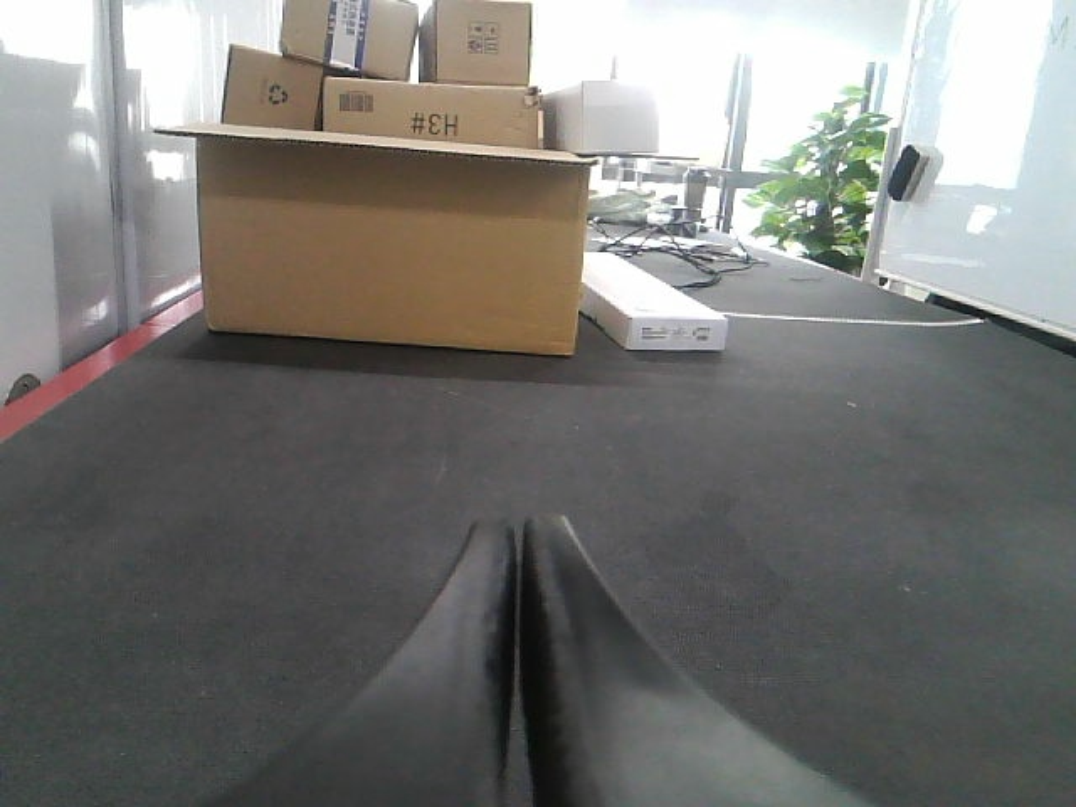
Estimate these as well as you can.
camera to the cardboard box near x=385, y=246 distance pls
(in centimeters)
Estimated at 95.6 centimeters.
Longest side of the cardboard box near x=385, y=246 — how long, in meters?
I'd put the cardboard box near x=385, y=246 at 0.437 meters.
